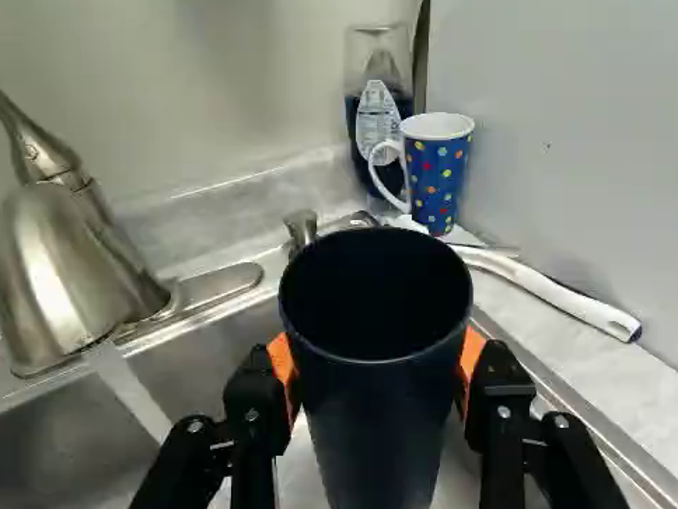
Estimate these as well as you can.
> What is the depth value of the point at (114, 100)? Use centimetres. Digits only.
38.8
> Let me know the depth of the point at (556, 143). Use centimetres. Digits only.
31.6
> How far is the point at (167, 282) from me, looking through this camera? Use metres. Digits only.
0.439
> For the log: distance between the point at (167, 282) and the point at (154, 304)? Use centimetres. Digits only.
5.9
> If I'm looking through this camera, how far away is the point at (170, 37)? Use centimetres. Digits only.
38.0
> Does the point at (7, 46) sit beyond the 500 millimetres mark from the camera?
no
